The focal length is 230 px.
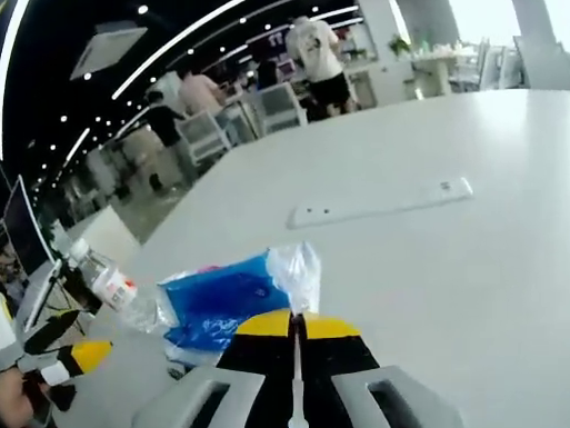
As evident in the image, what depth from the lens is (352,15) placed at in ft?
12.398

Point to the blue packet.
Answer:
(219, 297)

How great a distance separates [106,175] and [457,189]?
18.161ft

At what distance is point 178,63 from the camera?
4.276 m

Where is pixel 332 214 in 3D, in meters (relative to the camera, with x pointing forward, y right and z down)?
(0.364, 0.075, 0.000)

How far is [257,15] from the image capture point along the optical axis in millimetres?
3770

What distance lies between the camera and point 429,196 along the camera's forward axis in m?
0.302

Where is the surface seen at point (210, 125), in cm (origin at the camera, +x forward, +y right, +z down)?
(237.5, -82.6, -97.0)

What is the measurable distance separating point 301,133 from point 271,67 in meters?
1.801

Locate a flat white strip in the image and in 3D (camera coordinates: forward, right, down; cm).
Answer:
[380, 202], at (33.9, 14.5, -1.7)

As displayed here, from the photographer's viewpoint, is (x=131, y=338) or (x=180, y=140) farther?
(x=180, y=140)

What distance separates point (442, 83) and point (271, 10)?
13.159 ft

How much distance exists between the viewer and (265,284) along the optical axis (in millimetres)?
125

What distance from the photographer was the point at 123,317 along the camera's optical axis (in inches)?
10.45

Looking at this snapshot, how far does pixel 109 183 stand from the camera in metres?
3.982

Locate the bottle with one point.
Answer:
(107, 278)

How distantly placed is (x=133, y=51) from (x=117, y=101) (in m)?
1.705

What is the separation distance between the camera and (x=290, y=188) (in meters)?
0.492

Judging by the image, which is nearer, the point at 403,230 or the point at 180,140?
the point at 403,230

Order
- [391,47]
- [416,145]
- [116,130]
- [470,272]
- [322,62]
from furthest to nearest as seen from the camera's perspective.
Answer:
[116,130], [391,47], [322,62], [416,145], [470,272]
